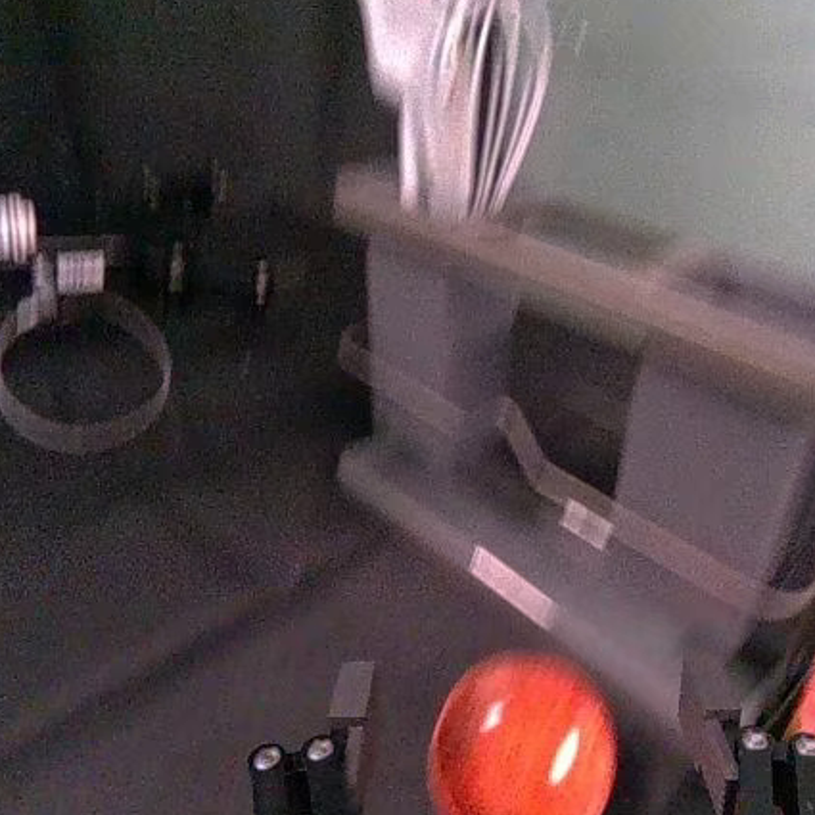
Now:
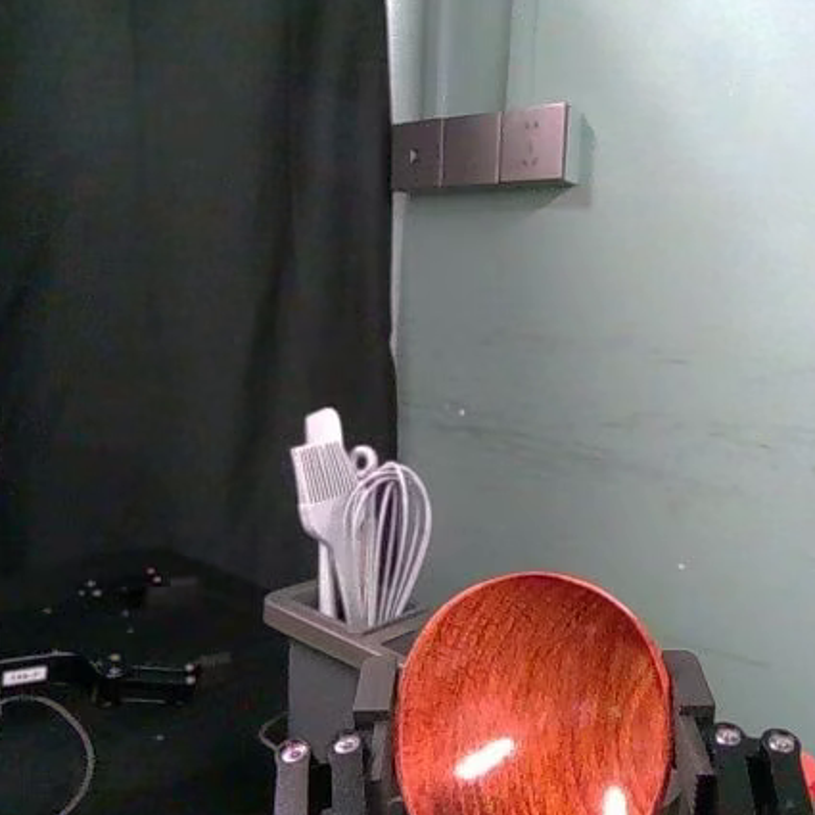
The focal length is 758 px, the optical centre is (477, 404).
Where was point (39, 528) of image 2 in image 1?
[108, 157]
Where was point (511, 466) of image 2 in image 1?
[631, 105]
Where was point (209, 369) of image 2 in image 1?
out of view
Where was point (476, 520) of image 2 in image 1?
[584, 171]
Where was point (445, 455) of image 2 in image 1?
[553, 92]
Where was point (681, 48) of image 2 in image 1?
out of view
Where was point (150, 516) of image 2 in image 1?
[225, 152]
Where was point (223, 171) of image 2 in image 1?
out of view
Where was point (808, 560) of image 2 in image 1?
out of view
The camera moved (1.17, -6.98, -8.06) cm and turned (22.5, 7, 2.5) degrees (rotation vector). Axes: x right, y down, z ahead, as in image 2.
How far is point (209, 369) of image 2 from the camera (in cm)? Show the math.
Same point in image 1: out of view, so can't triangulate
Depth ≈ 93.2 cm
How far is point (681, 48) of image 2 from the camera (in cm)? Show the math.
Same point in image 1: out of view, so can't triangulate
Depth ≈ 80.4 cm
